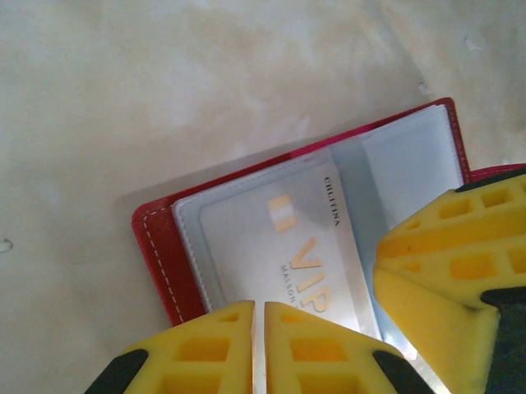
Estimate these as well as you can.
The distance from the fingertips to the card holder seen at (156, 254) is 3.5 centimetres.
